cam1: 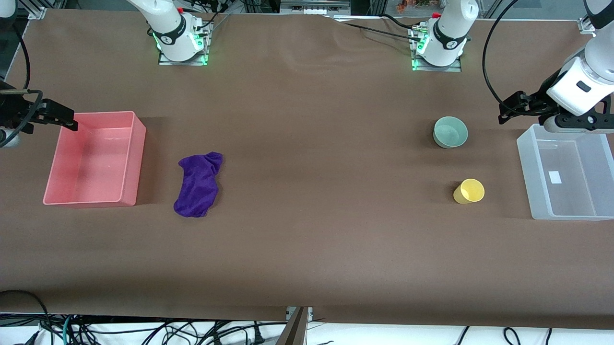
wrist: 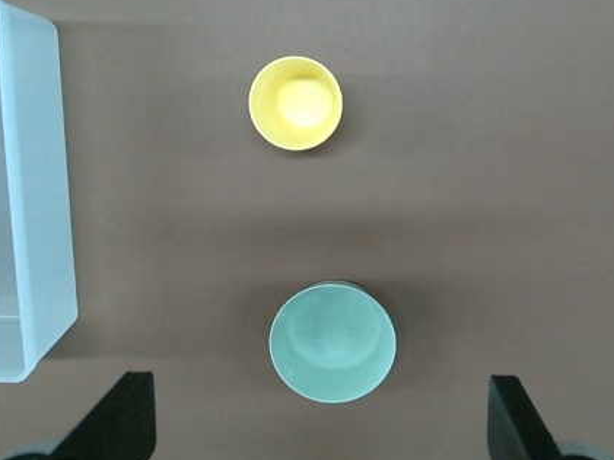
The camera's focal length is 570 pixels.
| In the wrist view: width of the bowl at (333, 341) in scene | 12 cm |
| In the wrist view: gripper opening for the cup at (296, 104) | 8 cm |
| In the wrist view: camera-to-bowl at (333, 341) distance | 58 cm |
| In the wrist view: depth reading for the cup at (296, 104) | 54 cm |
